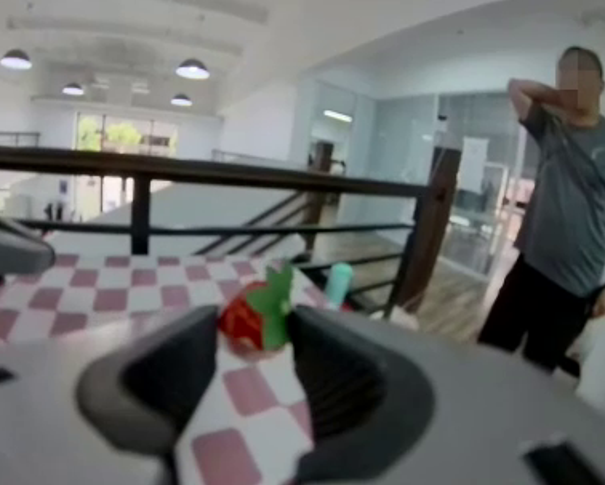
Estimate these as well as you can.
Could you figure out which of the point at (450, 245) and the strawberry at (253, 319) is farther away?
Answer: the point at (450, 245)
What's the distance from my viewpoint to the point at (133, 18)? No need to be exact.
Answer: 2.6 metres
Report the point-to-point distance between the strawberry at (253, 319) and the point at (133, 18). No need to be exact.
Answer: 5.8 metres
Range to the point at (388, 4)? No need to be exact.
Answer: 1.4 metres
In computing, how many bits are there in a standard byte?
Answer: Eight bits
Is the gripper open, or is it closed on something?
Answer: It is closed around a toy-like red and green object.
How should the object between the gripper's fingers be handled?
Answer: Hold it with a gentle, steady grip so that it isn't squashed or dropped.
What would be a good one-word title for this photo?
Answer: Grasp
